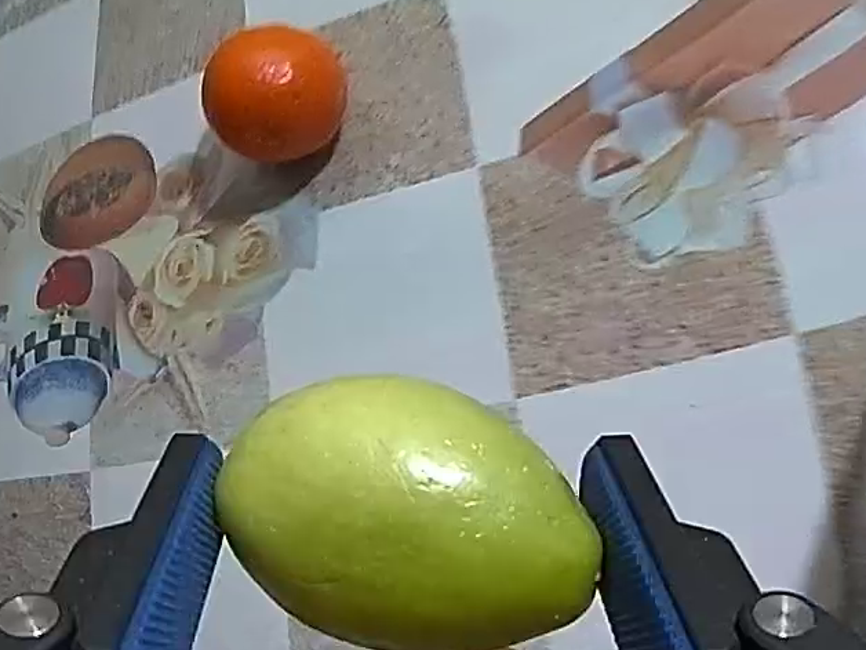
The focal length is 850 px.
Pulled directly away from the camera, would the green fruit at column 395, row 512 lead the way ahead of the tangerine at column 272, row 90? no
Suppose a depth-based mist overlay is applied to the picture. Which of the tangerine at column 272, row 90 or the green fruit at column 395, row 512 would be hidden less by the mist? the green fruit
